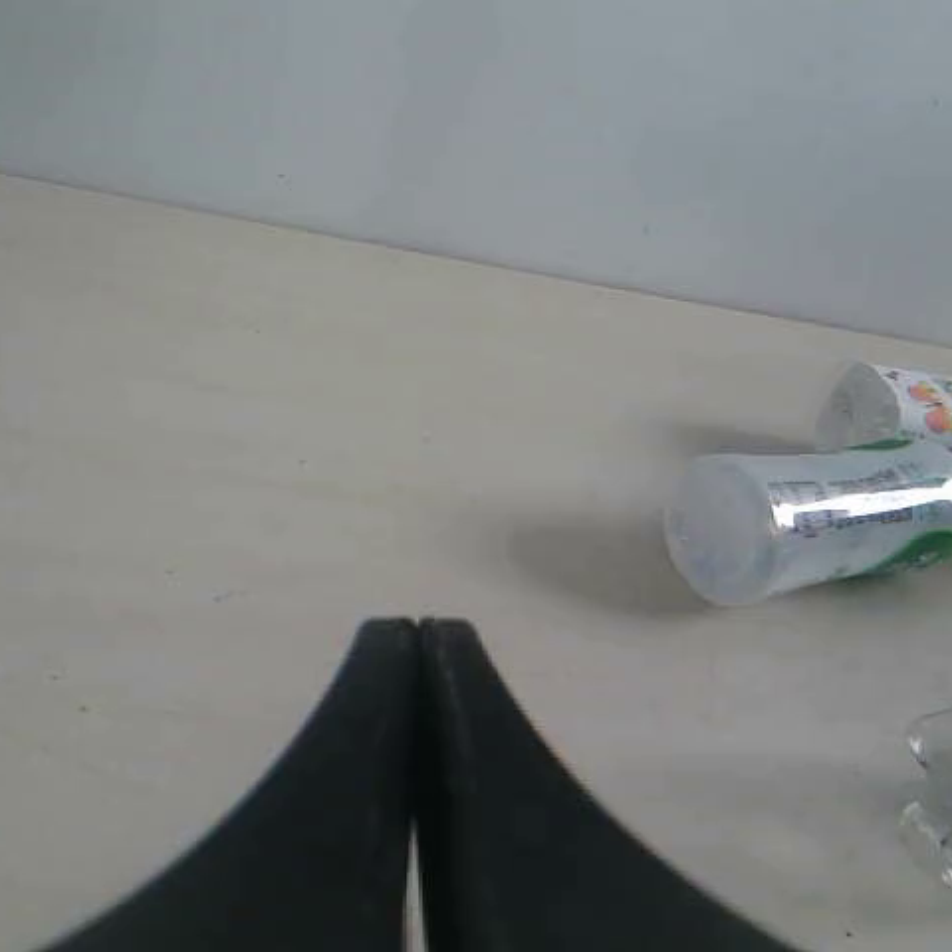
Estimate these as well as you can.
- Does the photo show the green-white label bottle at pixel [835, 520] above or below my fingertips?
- Above
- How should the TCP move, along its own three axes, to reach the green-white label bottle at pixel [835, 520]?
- Right by 171 millimetres, down by 103 millimetres, forward by 264 millimetres
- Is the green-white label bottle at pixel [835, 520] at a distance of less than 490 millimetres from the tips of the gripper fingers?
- Yes
